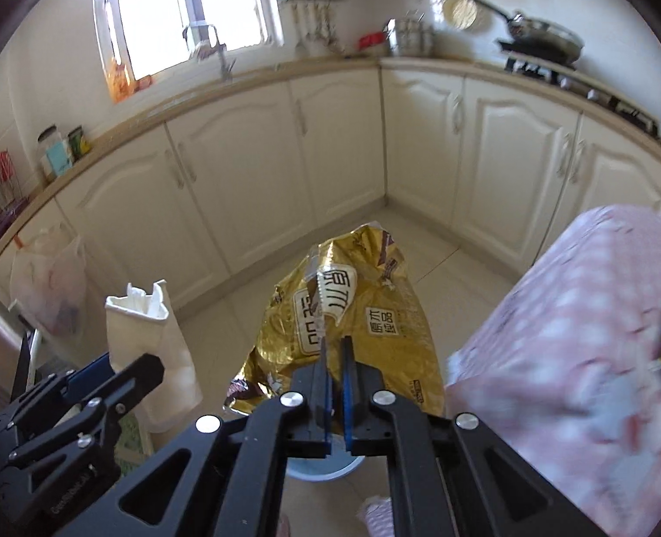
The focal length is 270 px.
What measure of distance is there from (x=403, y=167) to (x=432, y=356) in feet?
3.829

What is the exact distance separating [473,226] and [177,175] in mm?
1104

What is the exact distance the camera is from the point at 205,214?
0.846 m

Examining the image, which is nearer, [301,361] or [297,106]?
[301,361]

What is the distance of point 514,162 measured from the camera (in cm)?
67.7

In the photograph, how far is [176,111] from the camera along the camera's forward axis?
59.1 centimetres

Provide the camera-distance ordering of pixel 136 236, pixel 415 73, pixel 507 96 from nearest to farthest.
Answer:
1. pixel 507 96
2. pixel 136 236
3. pixel 415 73

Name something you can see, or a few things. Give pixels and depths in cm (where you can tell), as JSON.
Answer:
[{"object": "gold foil snack bag", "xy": [352, 317], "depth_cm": 13.3}, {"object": "plastic bag", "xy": [47, 278]}, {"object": "pink checked cloth", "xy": [583, 344]}]

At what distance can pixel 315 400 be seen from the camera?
8.2cm

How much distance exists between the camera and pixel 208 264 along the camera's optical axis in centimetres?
95.7

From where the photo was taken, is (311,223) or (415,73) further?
(311,223)

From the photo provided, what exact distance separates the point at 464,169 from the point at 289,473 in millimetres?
1071

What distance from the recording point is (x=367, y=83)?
2.988ft

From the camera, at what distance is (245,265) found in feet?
3.526

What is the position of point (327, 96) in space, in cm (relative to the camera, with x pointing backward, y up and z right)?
(-85.9, 64.4, -1.4)

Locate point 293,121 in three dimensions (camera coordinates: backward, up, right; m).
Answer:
(-0.846, 0.521, -0.132)

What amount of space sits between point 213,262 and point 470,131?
105.9 cm

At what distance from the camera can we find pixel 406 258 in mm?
1121
